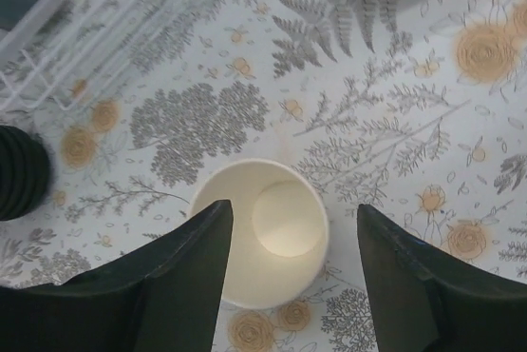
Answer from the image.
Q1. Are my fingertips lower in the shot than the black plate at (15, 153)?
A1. yes

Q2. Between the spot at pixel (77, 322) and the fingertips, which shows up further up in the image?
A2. the fingertips

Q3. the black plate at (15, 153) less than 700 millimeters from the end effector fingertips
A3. yes

